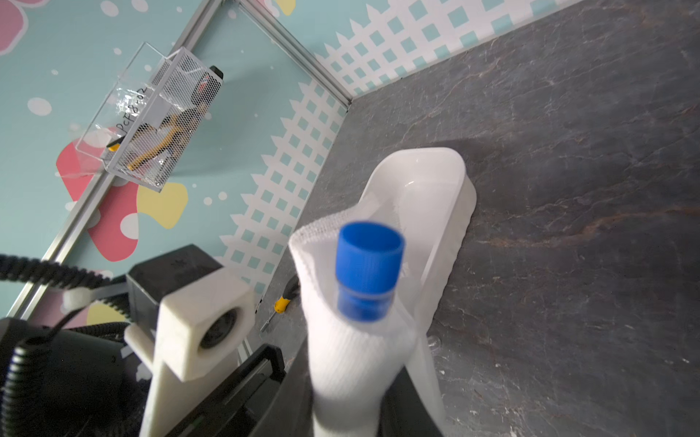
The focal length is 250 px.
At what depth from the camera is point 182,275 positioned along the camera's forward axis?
103mm

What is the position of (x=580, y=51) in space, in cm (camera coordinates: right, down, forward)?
(29.6, -18.7, 30.5)

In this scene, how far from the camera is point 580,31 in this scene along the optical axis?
1.035 ft

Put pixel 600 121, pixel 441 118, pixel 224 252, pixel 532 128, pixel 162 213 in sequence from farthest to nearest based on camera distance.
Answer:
1. pixel 224 252
2. pixel 162 213
3. pixel 441 118
4. pixel 532 128
5. pixel 600 121

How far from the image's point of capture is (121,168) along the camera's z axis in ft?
1.406

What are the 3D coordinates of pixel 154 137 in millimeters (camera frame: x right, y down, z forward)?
(-356, -130, 458)

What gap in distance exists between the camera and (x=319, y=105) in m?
0.795

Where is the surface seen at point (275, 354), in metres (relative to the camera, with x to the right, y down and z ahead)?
(-0.044, 0.085, 0.156)

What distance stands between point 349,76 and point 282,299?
2.038 ft

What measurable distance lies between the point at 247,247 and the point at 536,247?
0.669 m

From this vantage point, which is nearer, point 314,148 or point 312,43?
point 312,43

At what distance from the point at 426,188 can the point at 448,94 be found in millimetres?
188

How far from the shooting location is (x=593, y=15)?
312mm

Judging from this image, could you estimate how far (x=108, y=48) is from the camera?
514 mm

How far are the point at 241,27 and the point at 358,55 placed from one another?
0.318 m

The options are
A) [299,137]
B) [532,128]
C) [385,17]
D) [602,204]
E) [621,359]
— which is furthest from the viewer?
[299,137]

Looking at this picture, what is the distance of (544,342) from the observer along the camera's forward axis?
0.222 metres

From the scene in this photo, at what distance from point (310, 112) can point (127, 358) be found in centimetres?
73.7

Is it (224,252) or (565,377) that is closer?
(565,377)

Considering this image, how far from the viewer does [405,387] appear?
64 mm

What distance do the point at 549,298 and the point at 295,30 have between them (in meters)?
0.778

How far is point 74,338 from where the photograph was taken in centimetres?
13.6
